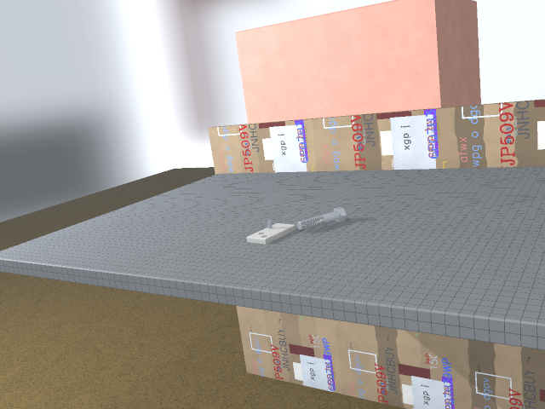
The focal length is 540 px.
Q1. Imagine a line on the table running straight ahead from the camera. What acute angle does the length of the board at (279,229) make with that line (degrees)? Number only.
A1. 41

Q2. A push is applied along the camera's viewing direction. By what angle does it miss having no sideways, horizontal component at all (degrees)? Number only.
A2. 77

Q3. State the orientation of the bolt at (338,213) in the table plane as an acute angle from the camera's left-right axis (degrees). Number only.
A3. 29

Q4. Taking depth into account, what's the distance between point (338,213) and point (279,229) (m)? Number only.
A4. 0.116

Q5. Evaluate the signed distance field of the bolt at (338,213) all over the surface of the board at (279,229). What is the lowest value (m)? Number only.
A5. 0.013

